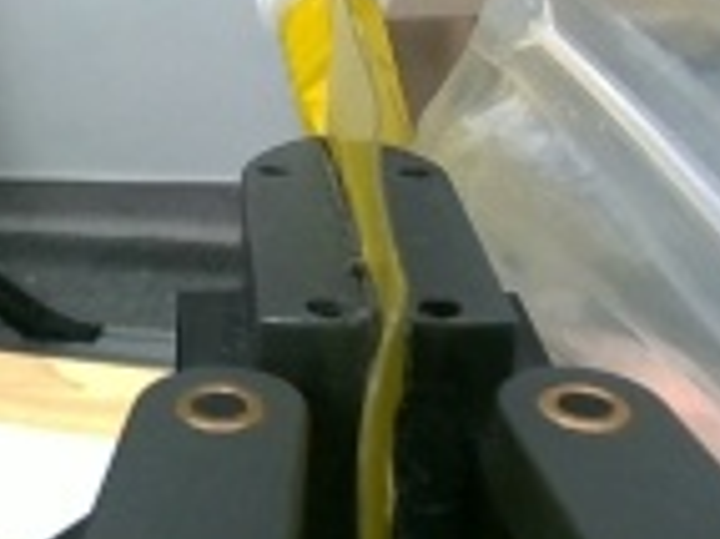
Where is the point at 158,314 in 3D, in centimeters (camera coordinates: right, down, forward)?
(-28.7, 6.3, 153.8)

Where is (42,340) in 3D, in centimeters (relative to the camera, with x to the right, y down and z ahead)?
(-42.7, 9.4, 144.7)

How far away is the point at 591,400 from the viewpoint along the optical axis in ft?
0.246

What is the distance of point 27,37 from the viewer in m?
1.525

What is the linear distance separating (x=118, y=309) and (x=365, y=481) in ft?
5.050

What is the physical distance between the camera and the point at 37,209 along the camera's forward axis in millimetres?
1717

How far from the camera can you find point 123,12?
1467 mm

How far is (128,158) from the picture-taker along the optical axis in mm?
1626

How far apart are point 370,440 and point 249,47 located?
1.423 meters

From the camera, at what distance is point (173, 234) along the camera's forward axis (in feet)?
5.407

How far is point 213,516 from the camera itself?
62 mm

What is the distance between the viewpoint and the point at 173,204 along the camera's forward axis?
1.643 m

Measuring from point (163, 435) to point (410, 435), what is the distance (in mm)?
22

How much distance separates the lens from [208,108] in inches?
60.54

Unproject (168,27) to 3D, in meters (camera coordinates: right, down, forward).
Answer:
(-0.265, -0.333, 1.469)
